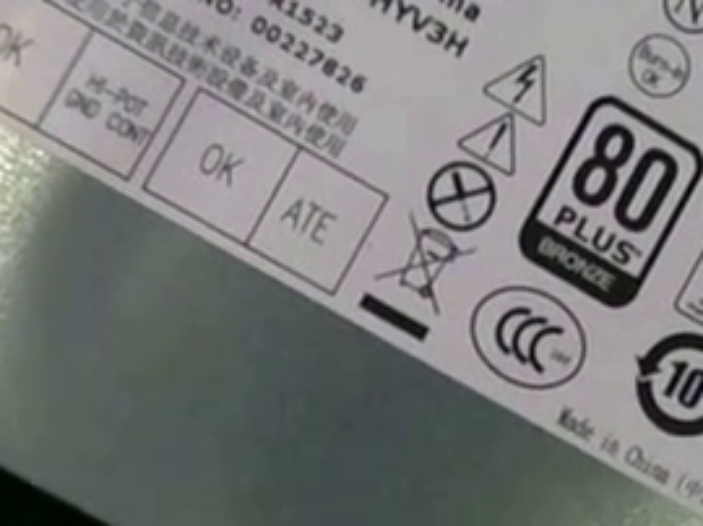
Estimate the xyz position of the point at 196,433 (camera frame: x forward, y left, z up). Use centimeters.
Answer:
(6.6, 1.0, -1.1)

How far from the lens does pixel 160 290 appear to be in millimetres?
67

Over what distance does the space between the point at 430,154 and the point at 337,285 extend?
1.0 cm

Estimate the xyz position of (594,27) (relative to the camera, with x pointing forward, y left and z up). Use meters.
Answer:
(0.070, -0.016, 0.015)

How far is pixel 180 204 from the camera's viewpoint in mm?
68

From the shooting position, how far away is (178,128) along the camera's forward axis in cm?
6.8

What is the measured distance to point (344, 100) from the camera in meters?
0.069

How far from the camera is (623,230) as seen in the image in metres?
0.068

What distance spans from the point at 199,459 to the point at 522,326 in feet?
0.074

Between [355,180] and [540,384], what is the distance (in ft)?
0.059

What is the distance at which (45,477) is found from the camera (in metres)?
0.066

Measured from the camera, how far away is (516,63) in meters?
0.069

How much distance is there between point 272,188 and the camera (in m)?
0.068

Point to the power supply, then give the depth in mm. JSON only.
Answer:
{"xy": [394, 456], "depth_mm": 66}
